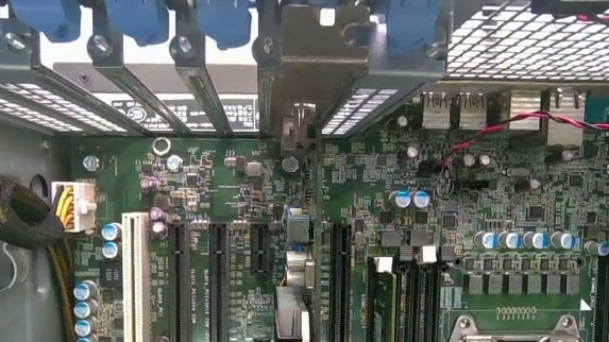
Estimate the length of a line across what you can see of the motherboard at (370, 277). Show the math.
Actual span ≈ 27.7 cm
Edge pixels: (75, 257), (603, 294)
Apparent span = √((603 - 75)² + (294 - 257)²) = 529 px
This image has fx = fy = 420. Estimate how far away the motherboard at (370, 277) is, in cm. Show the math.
Depth = focal length × actual span / apparent span = 420 × 27.7 / 529 = 22.0 cm
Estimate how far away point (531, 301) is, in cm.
22.0
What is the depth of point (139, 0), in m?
0.087
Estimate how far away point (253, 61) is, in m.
0.105
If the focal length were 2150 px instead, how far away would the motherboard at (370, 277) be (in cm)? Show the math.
Depth = focal length × actual span / apparent span = 2150 × 27.7 / 529 = 112.6 cm
